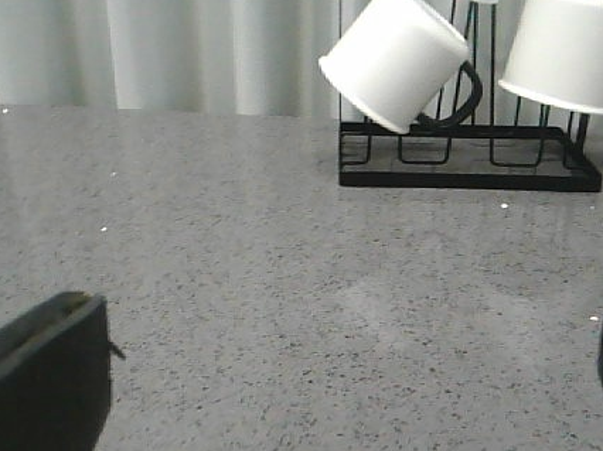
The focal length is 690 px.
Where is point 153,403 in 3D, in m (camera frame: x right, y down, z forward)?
(-0.073, 0.089, 0.364)

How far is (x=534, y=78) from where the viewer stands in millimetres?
513

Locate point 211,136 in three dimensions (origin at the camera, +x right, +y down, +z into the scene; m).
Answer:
(-0.091, -0.091, 0.708)

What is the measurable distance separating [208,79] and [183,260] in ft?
1.107

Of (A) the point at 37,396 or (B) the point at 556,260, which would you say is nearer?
(A) the point at 37,396

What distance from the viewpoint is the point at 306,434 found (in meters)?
0.341

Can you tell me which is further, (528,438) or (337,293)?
(337,293)

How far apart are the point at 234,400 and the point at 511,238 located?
0.253 m

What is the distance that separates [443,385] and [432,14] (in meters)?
0.287

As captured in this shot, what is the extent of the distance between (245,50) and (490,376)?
476 mm

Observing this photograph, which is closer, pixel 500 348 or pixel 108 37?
pixel 500 348

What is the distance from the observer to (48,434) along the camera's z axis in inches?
3.31

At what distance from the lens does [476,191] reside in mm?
583

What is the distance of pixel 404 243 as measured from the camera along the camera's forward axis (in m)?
0.505

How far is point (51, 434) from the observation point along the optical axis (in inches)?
3.32

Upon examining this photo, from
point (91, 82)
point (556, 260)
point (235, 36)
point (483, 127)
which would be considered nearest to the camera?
point (556, 260)

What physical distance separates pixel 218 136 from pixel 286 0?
161 millimetres

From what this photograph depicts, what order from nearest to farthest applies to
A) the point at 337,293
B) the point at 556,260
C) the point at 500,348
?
the point at 500,348 < the point at 337,293 < the point at 556,260

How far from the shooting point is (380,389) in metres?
0.367

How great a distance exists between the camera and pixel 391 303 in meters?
0.438

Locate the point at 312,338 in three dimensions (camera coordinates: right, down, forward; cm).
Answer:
(0.6, 6.5, 40.8)

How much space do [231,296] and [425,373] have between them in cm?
13.6

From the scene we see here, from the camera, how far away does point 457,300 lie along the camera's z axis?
438 mm
